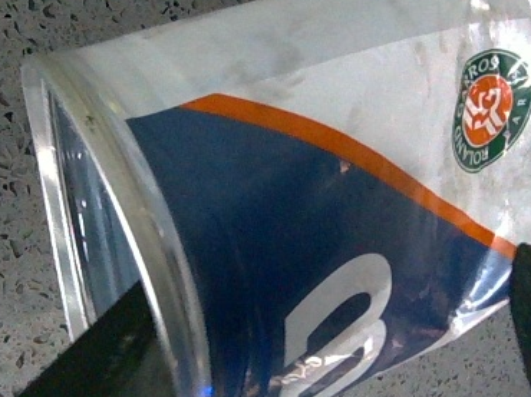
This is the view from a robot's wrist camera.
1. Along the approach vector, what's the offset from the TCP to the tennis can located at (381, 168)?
The tennis can located at (381, 168): 0.6 centimeters.
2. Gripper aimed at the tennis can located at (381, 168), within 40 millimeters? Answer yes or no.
Yes.
